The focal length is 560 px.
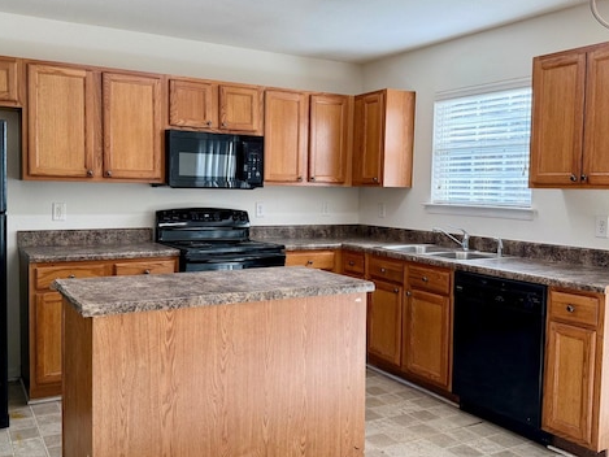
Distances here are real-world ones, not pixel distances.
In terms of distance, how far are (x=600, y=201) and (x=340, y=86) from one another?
102 inches

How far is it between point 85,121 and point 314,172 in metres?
1.90

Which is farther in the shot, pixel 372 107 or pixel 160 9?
pixel 372 107

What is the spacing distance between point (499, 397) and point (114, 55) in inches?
138

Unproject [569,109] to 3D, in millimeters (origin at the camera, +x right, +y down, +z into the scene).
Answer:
(1456, -656, 3180)

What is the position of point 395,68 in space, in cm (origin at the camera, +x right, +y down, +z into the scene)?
(79, -140, 496)

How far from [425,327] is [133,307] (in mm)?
2352

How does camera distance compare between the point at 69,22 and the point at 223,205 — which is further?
the point at 223,205

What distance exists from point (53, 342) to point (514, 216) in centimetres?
313

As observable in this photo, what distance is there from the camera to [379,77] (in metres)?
5.15

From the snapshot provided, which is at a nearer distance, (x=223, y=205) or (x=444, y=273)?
(x=444, y=273)

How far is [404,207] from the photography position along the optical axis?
192 inches

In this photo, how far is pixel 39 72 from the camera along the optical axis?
3540mm

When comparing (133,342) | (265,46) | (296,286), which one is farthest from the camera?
(265,46)

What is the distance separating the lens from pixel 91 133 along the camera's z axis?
3741mm

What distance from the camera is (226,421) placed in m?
2.24

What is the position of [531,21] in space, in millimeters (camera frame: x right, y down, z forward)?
(1495, -1367, 3783)

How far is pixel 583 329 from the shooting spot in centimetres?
286

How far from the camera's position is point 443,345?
3.67 m

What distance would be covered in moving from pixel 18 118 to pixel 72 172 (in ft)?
1.70

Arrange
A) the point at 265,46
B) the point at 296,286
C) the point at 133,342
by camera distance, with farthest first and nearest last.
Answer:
the point at 265,46 > the point at 296,286 > the point at 133,342

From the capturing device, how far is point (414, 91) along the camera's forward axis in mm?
4743

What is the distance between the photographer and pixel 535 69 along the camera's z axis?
336 centimetres
